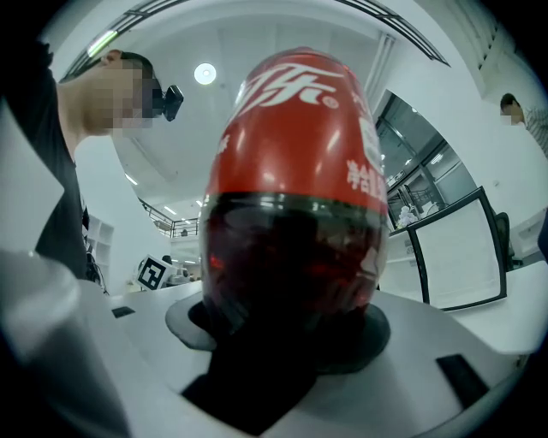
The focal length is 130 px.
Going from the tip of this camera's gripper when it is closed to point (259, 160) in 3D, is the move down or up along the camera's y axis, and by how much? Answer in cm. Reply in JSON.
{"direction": "up", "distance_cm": 8.6}

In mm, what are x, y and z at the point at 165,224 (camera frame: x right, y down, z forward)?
(-5133, 379, 5019)

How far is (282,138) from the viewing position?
0.228ft

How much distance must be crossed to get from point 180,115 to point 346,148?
5594 millimetres

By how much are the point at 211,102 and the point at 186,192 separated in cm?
449.5

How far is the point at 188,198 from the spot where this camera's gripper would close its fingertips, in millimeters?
7690

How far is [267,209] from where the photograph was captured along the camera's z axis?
65mm

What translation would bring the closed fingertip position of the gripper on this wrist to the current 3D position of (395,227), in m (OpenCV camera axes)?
(3.788, 0.282, 3.107)

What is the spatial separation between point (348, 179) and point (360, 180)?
10 mm

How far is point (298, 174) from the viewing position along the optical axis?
0.216 feet

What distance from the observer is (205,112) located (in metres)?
3.335

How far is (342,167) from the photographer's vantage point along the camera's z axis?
2.66 inches

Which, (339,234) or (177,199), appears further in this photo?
(177,199)

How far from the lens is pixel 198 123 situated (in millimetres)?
3578

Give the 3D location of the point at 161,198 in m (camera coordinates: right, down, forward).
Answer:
(-6.150, -0.955, 5.658)

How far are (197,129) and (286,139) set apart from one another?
218.98 inches

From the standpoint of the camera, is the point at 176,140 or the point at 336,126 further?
the point at 176,140

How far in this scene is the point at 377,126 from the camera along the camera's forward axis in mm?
3080

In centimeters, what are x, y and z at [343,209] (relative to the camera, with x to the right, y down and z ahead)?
(3.7, -0.4, 6.5)

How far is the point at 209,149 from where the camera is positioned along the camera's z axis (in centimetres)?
448.4

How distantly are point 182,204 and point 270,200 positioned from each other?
7.872m

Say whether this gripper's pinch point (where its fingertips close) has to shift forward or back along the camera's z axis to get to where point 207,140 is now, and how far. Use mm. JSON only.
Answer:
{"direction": "forward", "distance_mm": 4097}

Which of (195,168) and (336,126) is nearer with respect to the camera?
(336,126)

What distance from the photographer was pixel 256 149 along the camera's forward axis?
74 millimetres

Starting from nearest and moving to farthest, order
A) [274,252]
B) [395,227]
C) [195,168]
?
1. [274,252]
2. [395,227]
3. [195,168]

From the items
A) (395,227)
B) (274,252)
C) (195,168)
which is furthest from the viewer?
(195,168)
